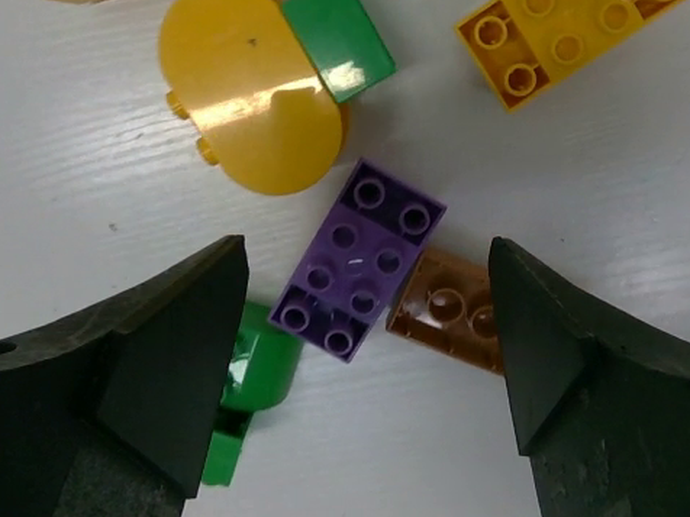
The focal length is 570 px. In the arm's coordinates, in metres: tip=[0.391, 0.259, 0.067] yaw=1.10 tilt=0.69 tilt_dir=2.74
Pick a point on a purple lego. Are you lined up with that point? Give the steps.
Purple lego: at (357, 262)
Spot straight below the gripper: (376, 224)
Offset right in the image ≈ -0.005 m
Offset up in the image ≈ -0.012 m
Image right, in the arm's axes = (cos(yaw), sin(yaw)) = (cos(1.10), sin(1.10)) = (0.454, 0.891)
Image up, in the arm's axes = (-sin(yaw), cos(yaw)) = (-0.891, 0.454)
Move = offset right × image right + offset up × image up = -0.005 × (0.454, 0.891) + (-0.012) × (-0.891, 0.454) = (0.008, -0.010) m
Goal = tip + move = (0.391, 0.259) + (0.008, -0.010) = (0.399, 0.249) m
Length of the move = √(0.008² + (-0.010)²) = 0.013 m
Lined up (within 0.02 m)? 0.013 < 0.02, so yes
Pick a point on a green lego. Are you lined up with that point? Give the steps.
Green lego: at (335, 31)
Spot straight below the gripper: (376, 224)
Offset right in the image ≈ -0.009 m
Offset up in the image ≈ 0.058 m
Image right, in the arm's axes = (cos(yaw), sin(yaw)) = (cos(1.10), sin(1.10)) = (0.454, 0.891)
Image up, in the arm's axes = (-sin(yaw), cos(yaw)) = (-0.891, 0.454)
Move = offset right × image right + offset up × image up = -0.009 × (0.454, 0.891) + 0.058 × (-0.891, 0.454) = (-0.056, 0.018) m
Goal = tip + move = (0.391, 0.259) + (-0.056, 0.018) = (0.335, 0.277) m
Length of the move = √((-0.056)² + 0.018²) = 0.059 m
Lined up (within 0.02 m)? 0.059 ≥ 0.02, so no
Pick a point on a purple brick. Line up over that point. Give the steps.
Purple brick: at (396, 206)
Spot straight below the gripper: (376, 224)
Offset right in the image ≈ 0.006 m
Offset up in the image ≈ 0.005 m
Image right, in the arm's axes = (cos(yaw), sin(yaw)) = (cos(1.10), sin(1.10)) = (0.454, 0.891)
Image up, in the arm's axes = (-sin(yaw), cos(yaw)) = (-0.891, 0.454)
Move = offset right × image right + offset up × image up = 0.006 × (0.454, 0.891) + 0.005 × (-0.891, 0.454) = (-0.002, 0.008) m
Goal = tip + move = (0.391, 0.259) + (-0.002, 0.008) = (0.389, 0.267) m
Length of the move = √((-0.002)² + 0.008²) = 0.008 m
Lined up before moving (within 0.02 m)? 0.008 < 0.02, so yes
